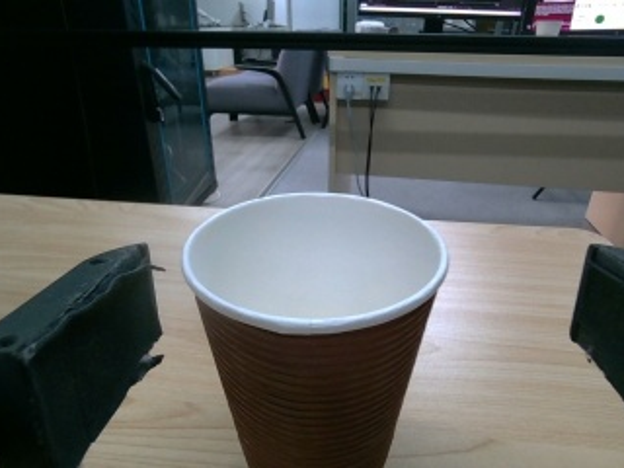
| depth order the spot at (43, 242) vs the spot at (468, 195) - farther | the spot at (468, 195) |
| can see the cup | yep |
